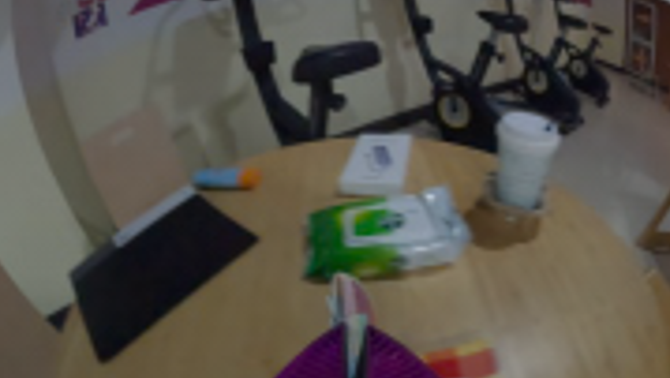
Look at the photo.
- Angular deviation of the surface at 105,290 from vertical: 86 deg
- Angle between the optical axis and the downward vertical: 56 deg
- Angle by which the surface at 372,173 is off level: 2 deg
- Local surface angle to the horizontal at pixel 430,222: 4 deg
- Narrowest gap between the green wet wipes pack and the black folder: 0.09 metres
